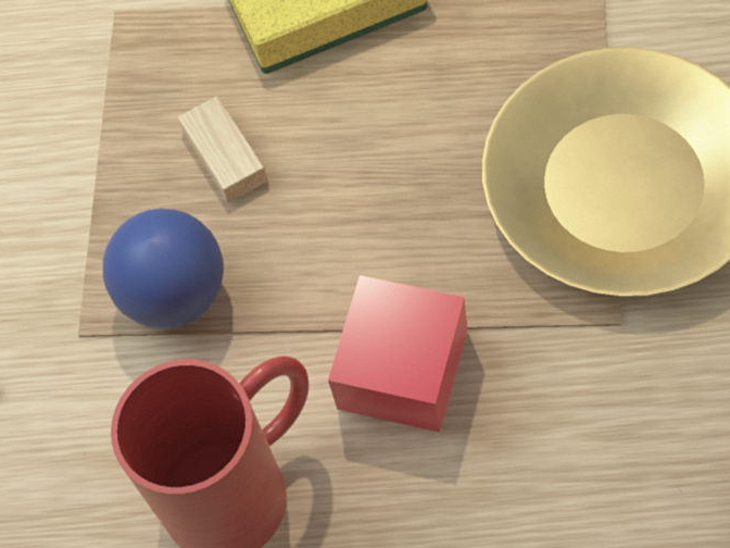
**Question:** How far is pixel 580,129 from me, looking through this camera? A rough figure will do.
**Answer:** 926 millimeters

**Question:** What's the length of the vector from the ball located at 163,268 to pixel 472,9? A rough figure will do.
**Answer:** 270 millimeters

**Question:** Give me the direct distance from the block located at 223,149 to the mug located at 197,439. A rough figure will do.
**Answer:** 180 millimeters

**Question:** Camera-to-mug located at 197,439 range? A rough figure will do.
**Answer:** 851 millimeters

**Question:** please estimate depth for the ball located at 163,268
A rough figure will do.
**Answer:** 846 millimeters

